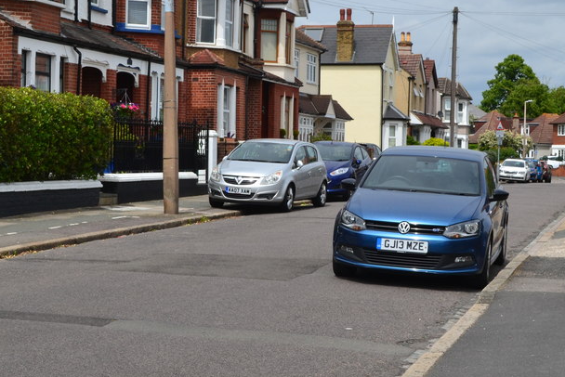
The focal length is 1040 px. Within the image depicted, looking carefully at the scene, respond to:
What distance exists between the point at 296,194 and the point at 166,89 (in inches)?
186

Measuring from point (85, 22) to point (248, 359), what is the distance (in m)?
24.4

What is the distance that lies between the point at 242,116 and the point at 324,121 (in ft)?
76.5

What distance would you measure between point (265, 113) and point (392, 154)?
29.4 meters

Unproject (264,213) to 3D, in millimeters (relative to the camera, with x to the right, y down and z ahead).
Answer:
(-407, 550, 23260)

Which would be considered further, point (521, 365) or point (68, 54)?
point (68, 54)

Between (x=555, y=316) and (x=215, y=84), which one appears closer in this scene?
(x=555, y=316)

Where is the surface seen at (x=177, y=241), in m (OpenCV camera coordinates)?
(-1.63, 0.83, 16.16)

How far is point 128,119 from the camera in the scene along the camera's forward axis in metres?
24.1

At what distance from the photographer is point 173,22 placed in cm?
2054

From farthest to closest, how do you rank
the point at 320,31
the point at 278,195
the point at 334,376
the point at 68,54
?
1. the point at 320,31
2. the point at 68,54
3. the point at 278,195
4. the point at 334,376

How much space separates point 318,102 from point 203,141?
31797 mm

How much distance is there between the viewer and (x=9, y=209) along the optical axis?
1878 centimetres

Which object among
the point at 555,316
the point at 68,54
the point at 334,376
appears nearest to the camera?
the point at 334,376

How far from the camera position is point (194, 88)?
35327 millimetres

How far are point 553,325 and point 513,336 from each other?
668mm

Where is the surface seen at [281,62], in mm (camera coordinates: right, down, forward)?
(-61, -5360, 44141)

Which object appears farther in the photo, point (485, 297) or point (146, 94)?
point (146, 94)

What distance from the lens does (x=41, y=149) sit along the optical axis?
63.1 ft

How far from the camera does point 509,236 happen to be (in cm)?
1955

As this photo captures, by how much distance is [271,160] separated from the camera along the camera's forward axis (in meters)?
23.9

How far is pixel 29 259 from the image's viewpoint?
1353 centimetres

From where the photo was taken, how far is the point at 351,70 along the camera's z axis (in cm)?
7067
